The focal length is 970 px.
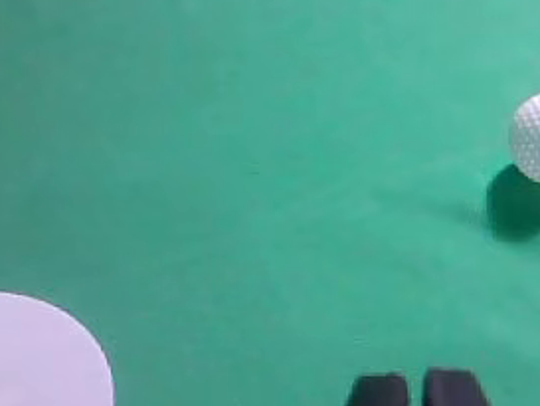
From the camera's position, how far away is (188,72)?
1.679 feet

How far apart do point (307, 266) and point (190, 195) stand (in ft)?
0.235

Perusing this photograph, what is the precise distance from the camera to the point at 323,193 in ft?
1.436

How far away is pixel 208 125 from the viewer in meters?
0.481

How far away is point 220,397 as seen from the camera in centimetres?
37.5

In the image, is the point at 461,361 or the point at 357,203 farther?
the point at 357,203

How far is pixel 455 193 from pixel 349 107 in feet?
0.257

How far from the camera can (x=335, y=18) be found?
1.721ft

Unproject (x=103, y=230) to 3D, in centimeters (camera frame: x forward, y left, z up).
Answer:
(44.4, 7.2, -1.2)

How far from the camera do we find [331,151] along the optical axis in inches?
17.89

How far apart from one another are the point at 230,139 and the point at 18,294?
11.8 centimetres

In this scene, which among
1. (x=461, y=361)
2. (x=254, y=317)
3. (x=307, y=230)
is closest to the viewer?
(x=461, y=361)

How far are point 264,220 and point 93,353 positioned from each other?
91mm

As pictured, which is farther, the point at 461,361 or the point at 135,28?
the point at 135,28

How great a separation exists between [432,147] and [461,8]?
10.7 cm

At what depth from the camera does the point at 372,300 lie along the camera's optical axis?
1.288ft

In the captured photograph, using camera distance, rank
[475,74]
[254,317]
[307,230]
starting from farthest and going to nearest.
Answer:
1. [475,74]
2. [307,230]
3. [254,317]

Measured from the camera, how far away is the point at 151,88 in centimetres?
50.7

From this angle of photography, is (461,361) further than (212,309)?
No

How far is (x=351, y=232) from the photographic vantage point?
16.49 inches

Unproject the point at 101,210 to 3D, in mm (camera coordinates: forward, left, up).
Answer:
(452, 74, -3)

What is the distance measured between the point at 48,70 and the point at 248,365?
224mm

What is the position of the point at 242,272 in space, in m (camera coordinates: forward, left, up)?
(0.414, 0.011, -0.029)
